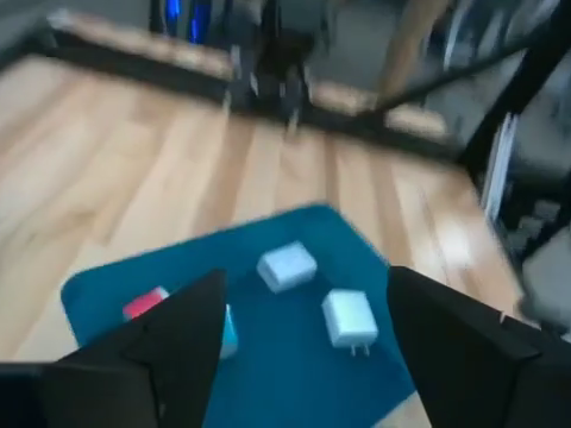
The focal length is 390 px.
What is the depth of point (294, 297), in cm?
38.5
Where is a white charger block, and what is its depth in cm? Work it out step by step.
Position in the image: (287, 268)
Edges: (262, 277), (310, 257)
Size in the image = √((310 − 262)² + (277 − 257)²) = 52 px
Real size ≈ 5.3 cm
Depth = focal length × real size ÷ size in the image = 390 × 5.3 ÷ 52 = 39.8 cm
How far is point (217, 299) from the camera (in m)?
0.091
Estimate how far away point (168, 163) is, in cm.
49.1
